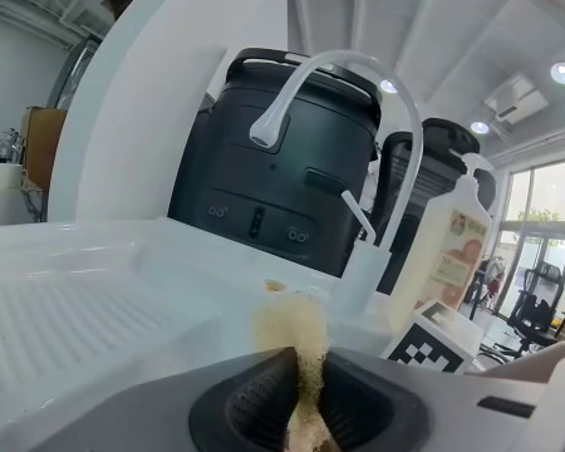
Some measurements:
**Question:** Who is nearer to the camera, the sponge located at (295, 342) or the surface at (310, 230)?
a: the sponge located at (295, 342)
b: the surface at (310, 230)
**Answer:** a

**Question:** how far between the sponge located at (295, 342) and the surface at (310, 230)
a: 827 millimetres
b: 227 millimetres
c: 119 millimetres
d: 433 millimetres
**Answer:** d

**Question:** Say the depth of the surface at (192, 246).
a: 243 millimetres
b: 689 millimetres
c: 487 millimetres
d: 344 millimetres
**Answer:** d

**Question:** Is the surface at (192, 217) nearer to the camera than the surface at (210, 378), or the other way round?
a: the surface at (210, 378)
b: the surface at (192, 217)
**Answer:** a

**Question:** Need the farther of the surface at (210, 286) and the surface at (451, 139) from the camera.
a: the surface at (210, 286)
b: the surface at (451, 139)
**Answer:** b

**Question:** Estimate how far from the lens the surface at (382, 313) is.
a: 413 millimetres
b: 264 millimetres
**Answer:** b

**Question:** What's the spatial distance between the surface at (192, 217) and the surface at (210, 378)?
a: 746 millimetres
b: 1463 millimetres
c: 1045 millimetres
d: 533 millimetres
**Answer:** d

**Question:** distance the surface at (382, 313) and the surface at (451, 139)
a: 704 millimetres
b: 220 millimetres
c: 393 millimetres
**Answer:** a

